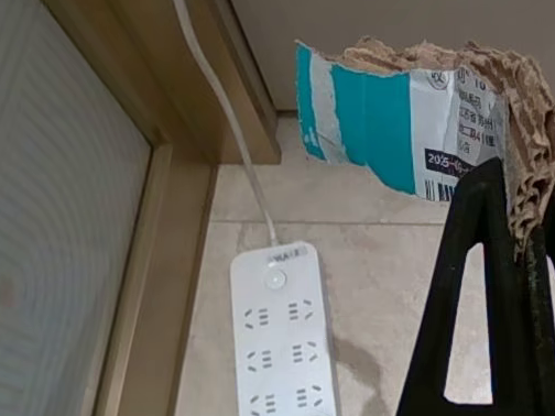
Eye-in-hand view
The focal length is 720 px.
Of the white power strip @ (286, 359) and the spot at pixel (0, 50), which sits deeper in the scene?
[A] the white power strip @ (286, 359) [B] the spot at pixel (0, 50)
[A]
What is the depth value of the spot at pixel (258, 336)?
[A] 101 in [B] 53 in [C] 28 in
[C]
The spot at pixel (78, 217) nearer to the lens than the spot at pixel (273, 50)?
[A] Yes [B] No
[A]
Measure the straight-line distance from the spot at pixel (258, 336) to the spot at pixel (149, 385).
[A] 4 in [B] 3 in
[A]
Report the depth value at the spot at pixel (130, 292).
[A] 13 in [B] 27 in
[B]
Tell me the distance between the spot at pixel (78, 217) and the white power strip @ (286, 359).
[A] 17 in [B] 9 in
[B]
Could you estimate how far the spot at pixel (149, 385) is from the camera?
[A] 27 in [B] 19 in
[A]
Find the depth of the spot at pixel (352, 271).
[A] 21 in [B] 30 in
[B]
